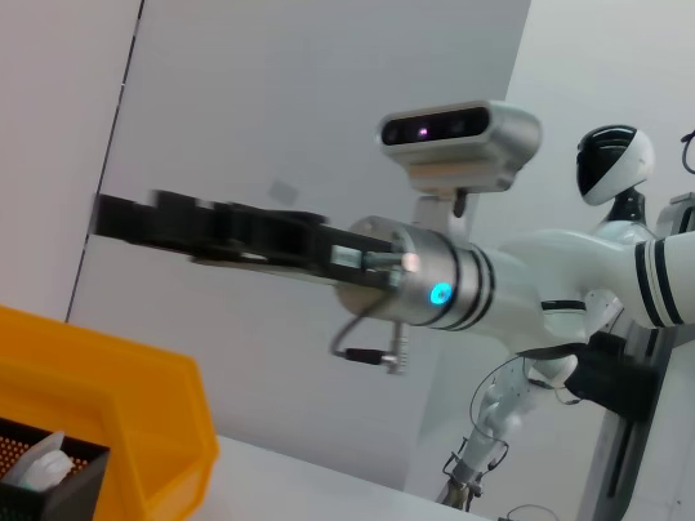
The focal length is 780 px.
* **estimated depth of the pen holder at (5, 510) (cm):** 30.2
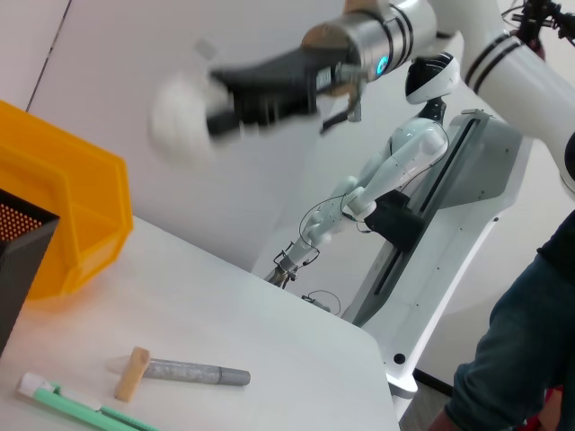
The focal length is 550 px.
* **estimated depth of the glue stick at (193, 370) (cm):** 45.4
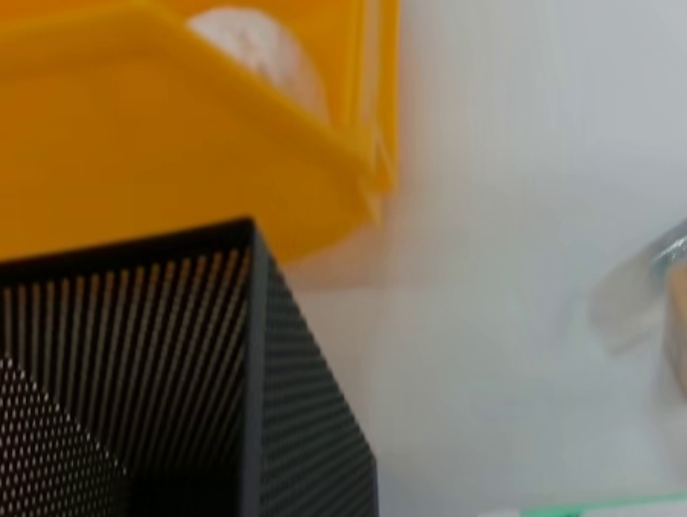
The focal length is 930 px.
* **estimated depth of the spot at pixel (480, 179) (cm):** 30.2
